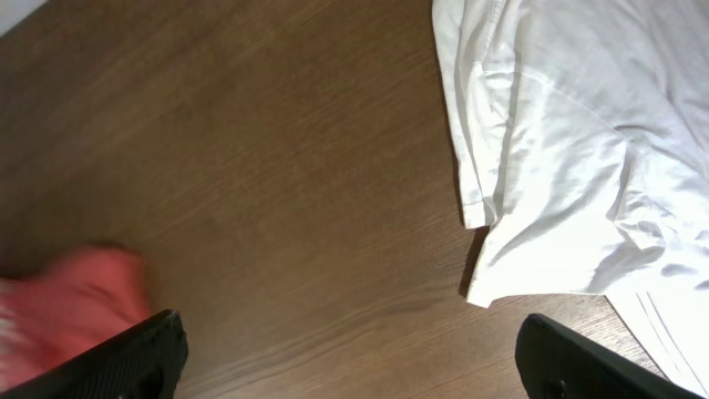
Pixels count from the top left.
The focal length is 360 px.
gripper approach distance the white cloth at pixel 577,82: 22.5 centimetres.
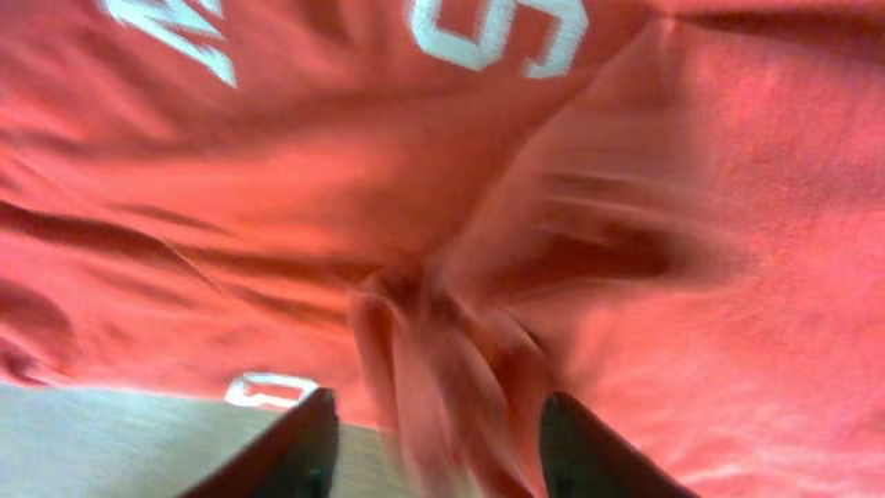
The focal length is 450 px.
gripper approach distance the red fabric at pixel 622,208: 7.2 centimetres.
